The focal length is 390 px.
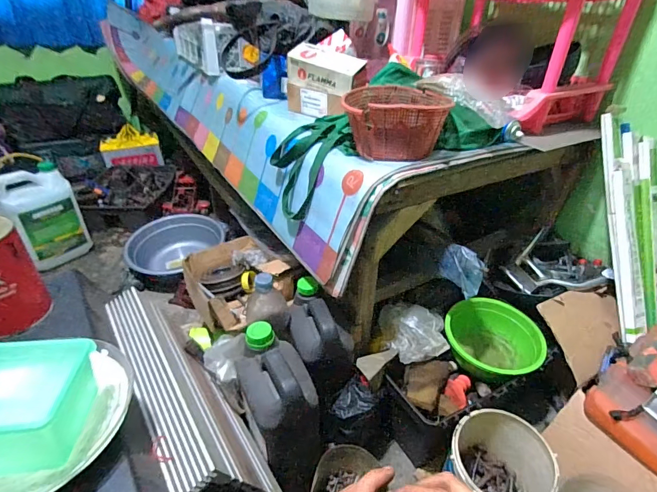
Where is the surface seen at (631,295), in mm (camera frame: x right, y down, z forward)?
(696, 114, 817)

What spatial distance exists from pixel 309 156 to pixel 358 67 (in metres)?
0.253

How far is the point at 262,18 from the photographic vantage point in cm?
94.6

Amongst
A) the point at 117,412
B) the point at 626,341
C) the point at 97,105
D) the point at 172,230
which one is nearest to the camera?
the point at 117,412

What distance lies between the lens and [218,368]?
71.8cm

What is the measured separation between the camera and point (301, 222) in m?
0.778

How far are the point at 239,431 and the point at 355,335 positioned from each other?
0.288 m

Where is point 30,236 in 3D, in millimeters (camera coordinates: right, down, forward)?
(-873, -29, 1247)

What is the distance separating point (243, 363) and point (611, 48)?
1056 mm

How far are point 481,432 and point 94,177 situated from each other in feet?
5.364

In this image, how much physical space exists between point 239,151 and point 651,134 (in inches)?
38.93

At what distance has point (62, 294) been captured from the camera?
2.174 ft

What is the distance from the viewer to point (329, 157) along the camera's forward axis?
0.715 metres

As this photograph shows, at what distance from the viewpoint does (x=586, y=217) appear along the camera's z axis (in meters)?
1.025

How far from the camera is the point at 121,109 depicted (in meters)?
1.922

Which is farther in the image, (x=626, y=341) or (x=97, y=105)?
(x=97, y=105)

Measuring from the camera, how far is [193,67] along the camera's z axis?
1.326m

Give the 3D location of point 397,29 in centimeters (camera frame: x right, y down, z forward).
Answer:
(19.6, -59.9, 105.3)

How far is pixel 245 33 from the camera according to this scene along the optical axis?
38.47 inches

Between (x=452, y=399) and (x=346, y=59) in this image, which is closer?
(x=452, y=399)

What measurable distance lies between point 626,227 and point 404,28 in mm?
759

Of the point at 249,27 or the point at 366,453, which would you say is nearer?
the point at 366,453

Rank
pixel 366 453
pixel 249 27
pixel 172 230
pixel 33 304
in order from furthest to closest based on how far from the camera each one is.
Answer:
pixel 172 230, pixel 249 27, pixel 366 453, pixel 33 304
